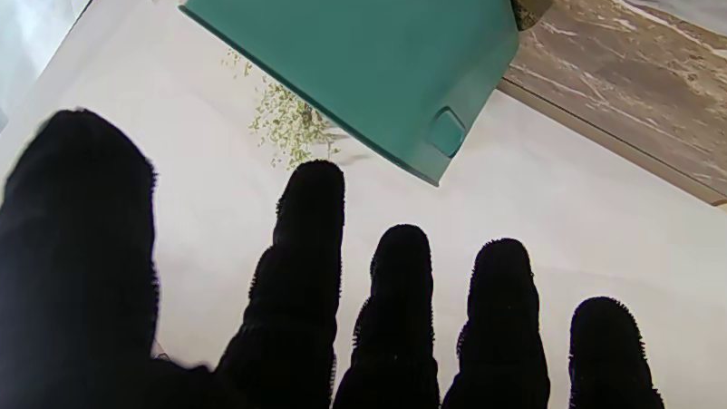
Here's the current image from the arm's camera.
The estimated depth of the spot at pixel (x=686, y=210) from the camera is 56 centimeters.
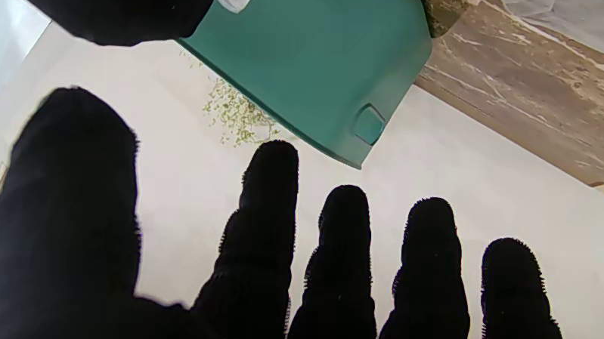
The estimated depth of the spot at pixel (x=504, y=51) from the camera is 33 centimeters.
